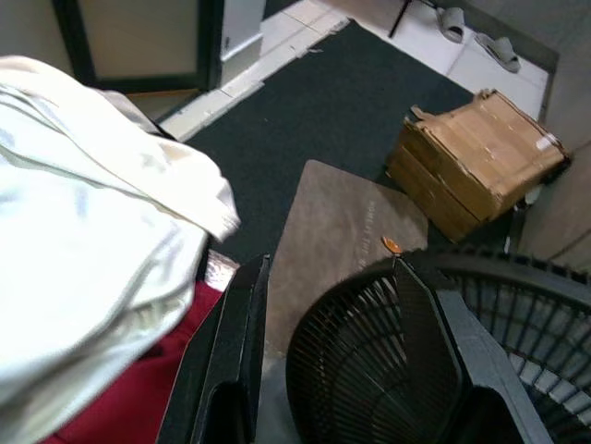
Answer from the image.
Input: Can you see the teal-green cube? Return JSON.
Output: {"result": false}
Input: Where in the image do you see a red cloth, and how far from the camera (in inches)? Return JSON.
Output: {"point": [139, 388], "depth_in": 7.1}
